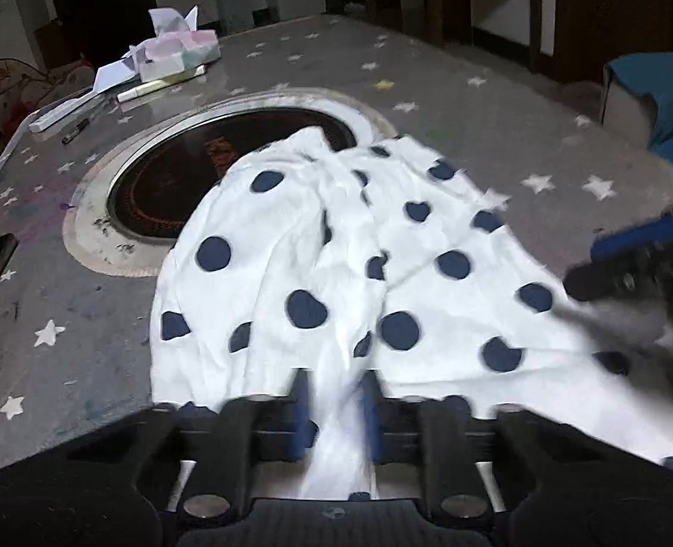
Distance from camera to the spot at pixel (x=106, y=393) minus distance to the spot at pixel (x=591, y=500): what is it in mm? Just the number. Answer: 155
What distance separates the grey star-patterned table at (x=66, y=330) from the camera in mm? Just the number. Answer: 249
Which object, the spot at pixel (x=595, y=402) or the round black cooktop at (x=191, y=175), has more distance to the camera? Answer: round black cooktop at (x=191, y=175)
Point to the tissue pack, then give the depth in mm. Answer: (x=179, y=50), 568 mm
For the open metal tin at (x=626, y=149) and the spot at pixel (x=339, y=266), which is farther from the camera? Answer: Not in the image.
